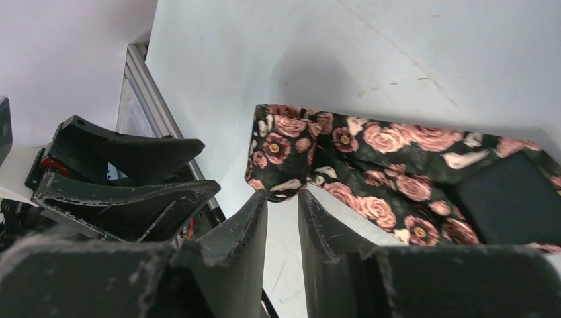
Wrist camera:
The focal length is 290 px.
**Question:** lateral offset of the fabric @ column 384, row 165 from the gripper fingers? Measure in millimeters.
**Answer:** 76 millimeters right, more or less.

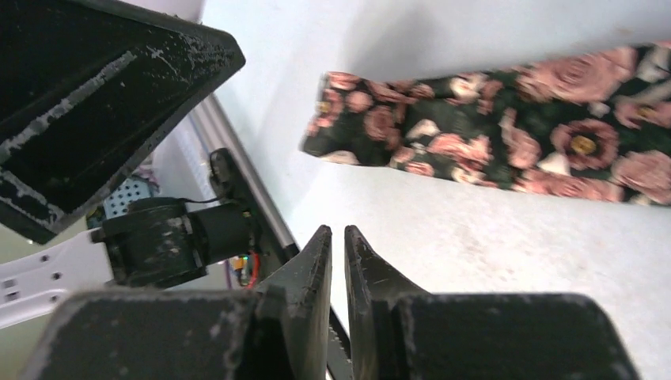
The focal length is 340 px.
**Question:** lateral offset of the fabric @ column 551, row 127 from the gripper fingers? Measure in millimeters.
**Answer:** 102 millimeters right, more or less.

